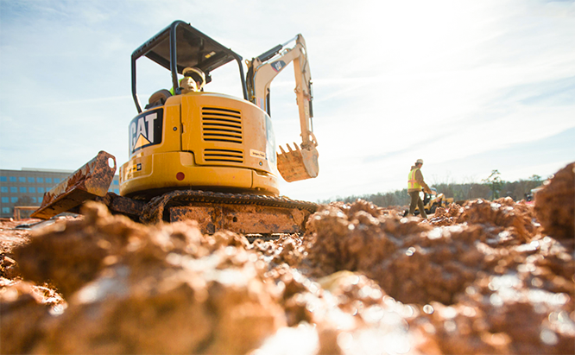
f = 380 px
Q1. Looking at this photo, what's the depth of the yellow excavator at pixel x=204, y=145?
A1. Seen from the camera, the yellow excavator at pixel x=204, y=145 lies at a depth of 427.2 cm.

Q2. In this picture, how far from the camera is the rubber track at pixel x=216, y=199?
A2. The rubber track at pixel x=216, y=199 has a depth from the camera of 429.6 cm.

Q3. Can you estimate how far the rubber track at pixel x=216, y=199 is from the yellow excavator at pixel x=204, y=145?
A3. A string stretched from the yellow excavator at pixel x=204, y=145 to the rubber track at pixel x=216, y=199 would measure 61.9 cm.

